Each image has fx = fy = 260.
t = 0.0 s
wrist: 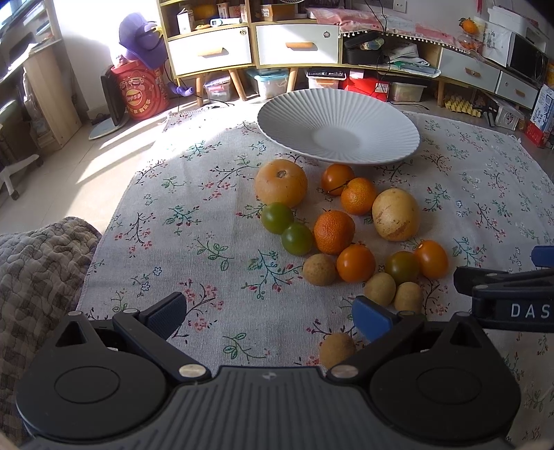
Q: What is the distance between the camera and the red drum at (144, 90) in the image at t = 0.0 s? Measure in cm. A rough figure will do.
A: 104 cm
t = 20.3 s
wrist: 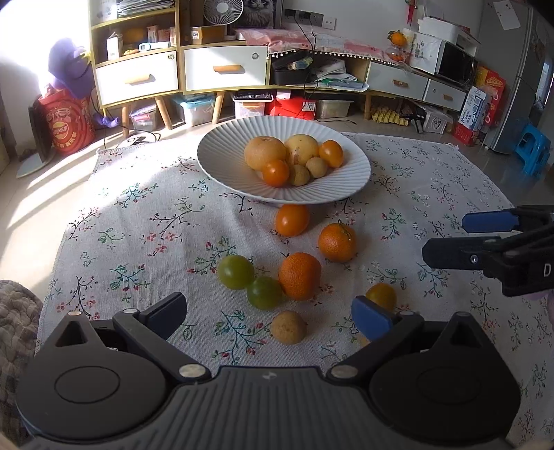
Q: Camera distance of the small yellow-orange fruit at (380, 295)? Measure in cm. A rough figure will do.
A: 19 cm
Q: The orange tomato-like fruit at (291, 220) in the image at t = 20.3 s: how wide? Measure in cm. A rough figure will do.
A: 3 cm
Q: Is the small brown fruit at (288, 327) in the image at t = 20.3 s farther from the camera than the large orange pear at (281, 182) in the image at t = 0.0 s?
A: no
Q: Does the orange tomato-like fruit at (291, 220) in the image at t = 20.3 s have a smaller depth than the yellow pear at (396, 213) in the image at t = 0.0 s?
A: no
